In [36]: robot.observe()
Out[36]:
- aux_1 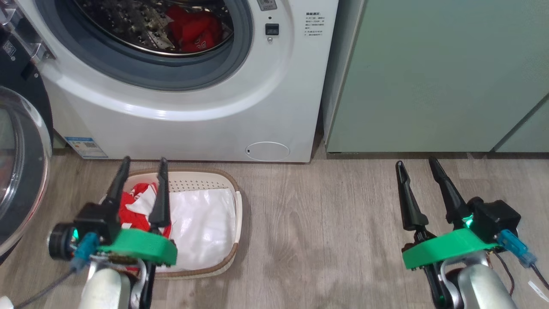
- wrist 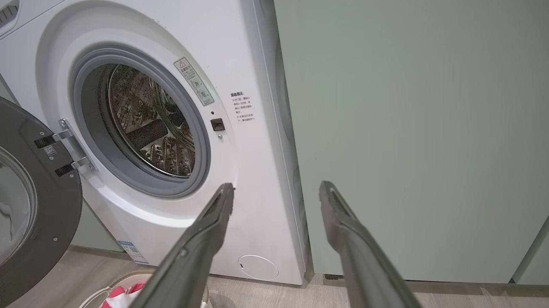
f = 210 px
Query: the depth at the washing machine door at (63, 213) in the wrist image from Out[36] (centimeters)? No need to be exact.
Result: Around 49 centimetres
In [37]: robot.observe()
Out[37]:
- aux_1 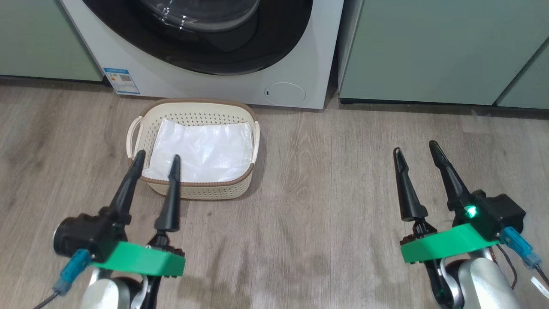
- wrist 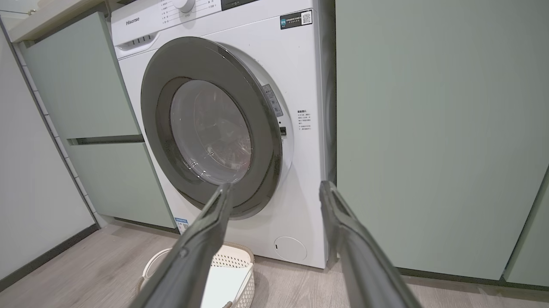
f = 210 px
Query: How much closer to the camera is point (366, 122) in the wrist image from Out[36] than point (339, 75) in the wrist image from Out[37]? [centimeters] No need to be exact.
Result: 13 centimetres
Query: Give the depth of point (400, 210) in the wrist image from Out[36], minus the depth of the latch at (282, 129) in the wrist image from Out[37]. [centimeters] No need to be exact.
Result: -18 centimetres
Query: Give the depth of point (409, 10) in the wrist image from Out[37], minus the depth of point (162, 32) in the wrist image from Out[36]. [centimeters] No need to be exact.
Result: 5 centimetres
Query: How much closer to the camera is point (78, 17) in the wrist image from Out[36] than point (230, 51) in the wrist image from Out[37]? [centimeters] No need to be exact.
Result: 17 centimetres
